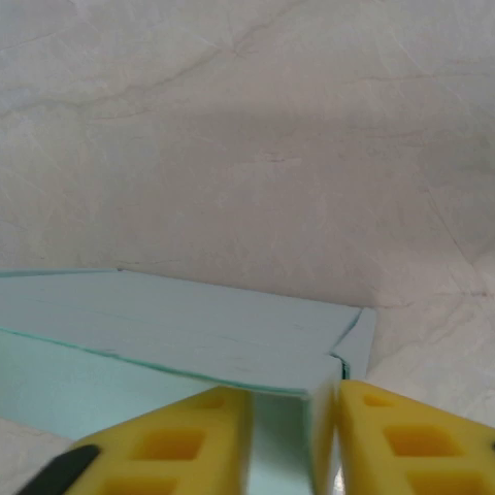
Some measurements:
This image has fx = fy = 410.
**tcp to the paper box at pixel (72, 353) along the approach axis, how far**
0.6 inches.

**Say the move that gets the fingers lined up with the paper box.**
2.3 inches left, 0.0 inches up.

